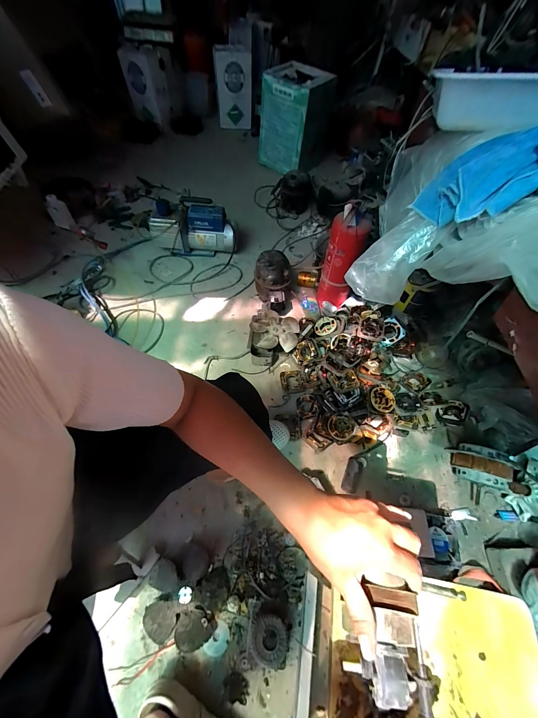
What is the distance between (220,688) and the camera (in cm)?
58.4

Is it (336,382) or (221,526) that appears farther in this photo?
(336,382)

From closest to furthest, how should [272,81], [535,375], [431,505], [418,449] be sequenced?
[535,375]
[431,505]
[418,449]
[272,81]

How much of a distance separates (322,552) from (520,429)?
35.08 inches

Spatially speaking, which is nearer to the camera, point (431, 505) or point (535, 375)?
point (535, 375)

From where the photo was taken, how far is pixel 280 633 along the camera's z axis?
1.941 feet

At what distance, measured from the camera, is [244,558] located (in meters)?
0.710

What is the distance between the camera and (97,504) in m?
0.437

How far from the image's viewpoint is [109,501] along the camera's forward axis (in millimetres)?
441

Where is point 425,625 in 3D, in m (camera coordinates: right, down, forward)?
(0.185, 0.314, 0.329)

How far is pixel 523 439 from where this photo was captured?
0.814 meters

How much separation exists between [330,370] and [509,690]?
25.89 inches

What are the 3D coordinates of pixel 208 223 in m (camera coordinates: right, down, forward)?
(-0.259, -0.582, 1.195)

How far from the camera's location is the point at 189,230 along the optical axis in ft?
3.973

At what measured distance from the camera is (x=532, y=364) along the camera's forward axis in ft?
1.264

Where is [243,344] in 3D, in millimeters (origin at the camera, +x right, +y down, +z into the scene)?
(-97, -55, 1044)

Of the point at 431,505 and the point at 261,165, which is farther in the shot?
the point at 261,165

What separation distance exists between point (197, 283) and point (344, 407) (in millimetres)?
809

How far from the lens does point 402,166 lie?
0.643 m

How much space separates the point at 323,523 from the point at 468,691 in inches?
10.01

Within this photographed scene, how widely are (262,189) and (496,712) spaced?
6.417ft

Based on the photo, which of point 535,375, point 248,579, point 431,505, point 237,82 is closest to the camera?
point 535,375

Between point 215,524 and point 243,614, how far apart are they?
7.86 inches
